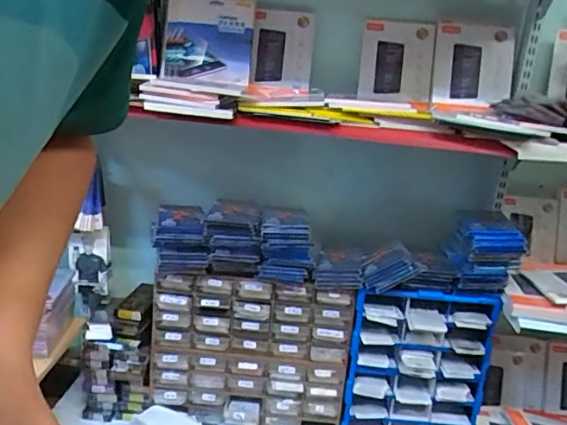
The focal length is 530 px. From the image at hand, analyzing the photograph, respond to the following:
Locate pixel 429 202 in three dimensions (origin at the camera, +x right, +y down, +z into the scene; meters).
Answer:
(0.402, -0.027, 1.454)

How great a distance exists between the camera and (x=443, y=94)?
1.461m

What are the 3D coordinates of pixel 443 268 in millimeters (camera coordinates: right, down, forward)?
(434, 151, 1425)

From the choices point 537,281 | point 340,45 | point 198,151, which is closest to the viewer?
point 537,281

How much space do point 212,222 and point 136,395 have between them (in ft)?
1.846

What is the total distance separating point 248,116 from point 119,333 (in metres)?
0.687

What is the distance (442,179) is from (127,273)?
1013 mm

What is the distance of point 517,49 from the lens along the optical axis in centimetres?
148.6

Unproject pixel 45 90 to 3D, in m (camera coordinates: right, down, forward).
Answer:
(-0.133, -0.068, 0.294)

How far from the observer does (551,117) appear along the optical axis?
125.9 cm

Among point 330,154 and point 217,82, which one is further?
point 330,154

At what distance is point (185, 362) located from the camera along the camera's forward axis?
1457 millimetres

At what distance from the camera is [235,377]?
4.702 ft

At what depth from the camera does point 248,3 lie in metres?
1.390

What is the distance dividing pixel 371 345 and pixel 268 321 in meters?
0.281

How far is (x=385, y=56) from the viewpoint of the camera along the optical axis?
1465mm

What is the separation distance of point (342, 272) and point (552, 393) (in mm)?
834

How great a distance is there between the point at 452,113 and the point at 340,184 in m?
0.362

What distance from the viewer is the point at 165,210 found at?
1417 mm

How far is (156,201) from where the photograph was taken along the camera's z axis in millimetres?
1737

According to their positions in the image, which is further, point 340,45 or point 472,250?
point 340,45

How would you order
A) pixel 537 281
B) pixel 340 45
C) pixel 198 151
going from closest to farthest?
pixel 537 281 → pixel 340 45 → pixel 198 151

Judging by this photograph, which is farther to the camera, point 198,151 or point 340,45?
point 198,151
